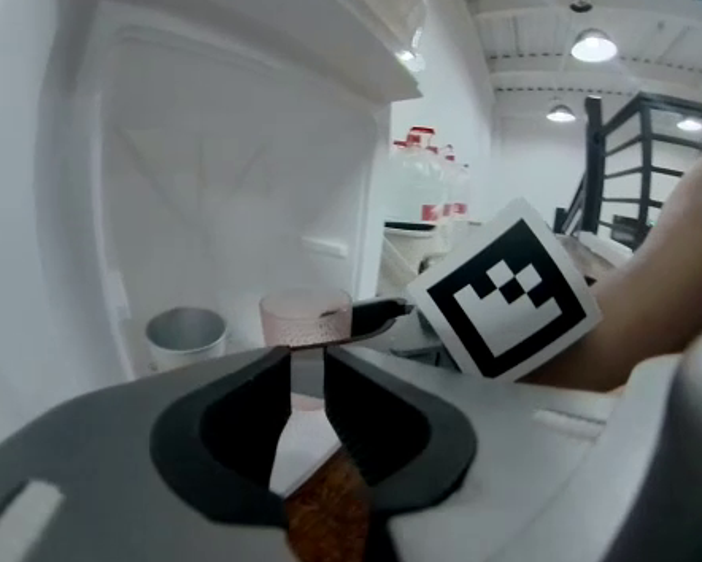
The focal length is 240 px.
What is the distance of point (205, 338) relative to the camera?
0.21m

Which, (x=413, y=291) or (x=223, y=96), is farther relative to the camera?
(x=223, y=96)

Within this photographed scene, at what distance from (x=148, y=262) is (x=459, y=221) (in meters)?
1.40

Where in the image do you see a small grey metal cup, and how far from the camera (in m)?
(186, 337), 0.207 m

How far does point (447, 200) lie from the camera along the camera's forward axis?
0.97 meters

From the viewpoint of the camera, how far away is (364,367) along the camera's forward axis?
89mm

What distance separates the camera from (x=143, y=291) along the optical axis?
0.706ft

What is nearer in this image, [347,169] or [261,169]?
[347,169]

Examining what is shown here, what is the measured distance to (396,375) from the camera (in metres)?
0.08

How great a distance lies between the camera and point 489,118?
10.987 feet

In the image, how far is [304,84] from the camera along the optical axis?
0.14 m

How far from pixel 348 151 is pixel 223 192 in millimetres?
169

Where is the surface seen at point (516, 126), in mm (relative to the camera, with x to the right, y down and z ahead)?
(3700, -3036, 4019)

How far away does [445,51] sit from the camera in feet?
4.49

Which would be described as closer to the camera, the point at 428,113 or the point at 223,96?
the point at 223,96

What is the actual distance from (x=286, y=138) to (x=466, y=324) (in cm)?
30.7

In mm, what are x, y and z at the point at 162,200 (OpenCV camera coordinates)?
(-207, -82, 203)

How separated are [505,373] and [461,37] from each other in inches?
124.61
